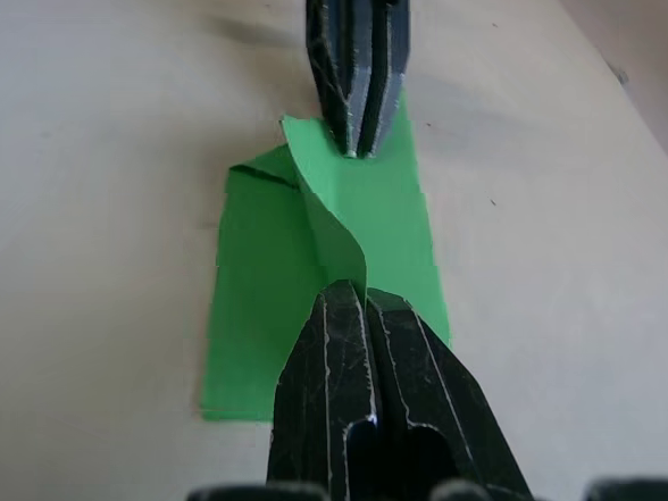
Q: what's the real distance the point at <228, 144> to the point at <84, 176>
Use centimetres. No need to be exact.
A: 4 centimetres.
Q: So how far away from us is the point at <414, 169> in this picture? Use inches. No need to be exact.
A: 6 inches.
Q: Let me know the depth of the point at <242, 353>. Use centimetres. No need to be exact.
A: 11 centimetres.
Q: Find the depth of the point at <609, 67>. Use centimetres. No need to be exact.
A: 30 centimetres.
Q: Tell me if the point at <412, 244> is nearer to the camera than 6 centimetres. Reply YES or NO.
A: NO.
